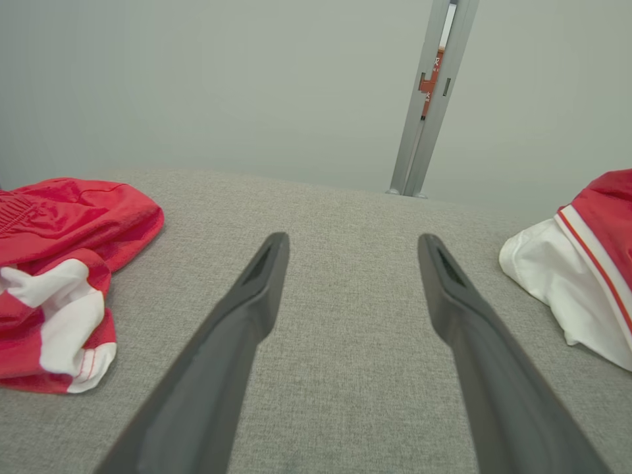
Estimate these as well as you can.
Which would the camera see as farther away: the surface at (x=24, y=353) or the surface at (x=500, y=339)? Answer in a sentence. Comparing the surface at (x=500, y=339) and the surface at (x=24, y=353), the more distant object is the surface at (x=24, y=353).
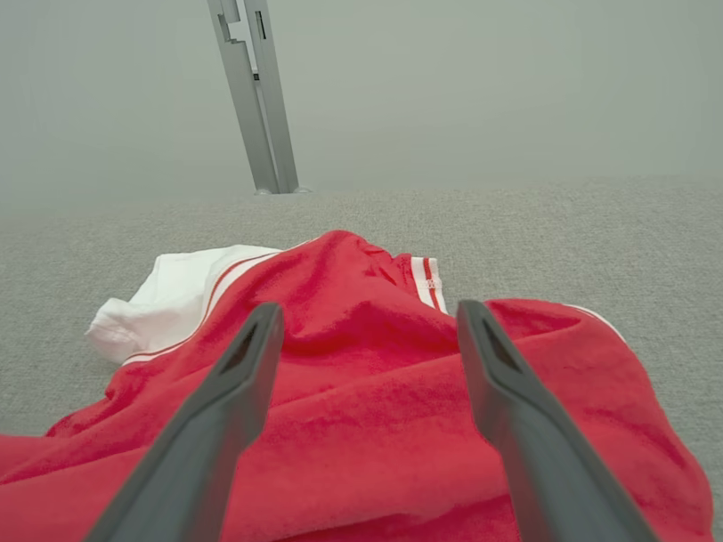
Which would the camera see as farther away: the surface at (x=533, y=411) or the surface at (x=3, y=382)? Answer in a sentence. Comparing the surface at (x=3, y=382) and the surface at (x=533, y=411), the more distant object is the surface at (x=3, y=382).
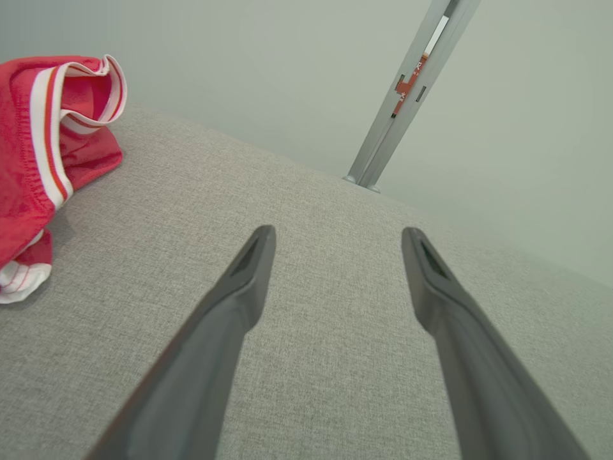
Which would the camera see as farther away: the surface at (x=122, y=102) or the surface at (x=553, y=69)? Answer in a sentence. Comparing the surface at (x=553, y=69) and the surface at (x=122, y=102), the more distant object is the surface at (x=553, y=69).
